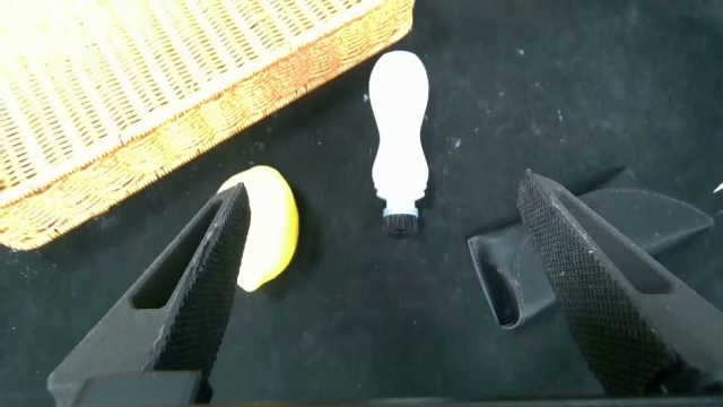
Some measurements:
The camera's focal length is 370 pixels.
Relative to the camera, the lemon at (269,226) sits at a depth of 24.6 cm.
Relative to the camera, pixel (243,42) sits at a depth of 33.5 cm.
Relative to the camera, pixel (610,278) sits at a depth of 7.8 cm.
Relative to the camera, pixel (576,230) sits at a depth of 9.1 cm.
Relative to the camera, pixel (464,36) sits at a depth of 35.3 cm.
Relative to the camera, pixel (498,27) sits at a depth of 35.7 cm.
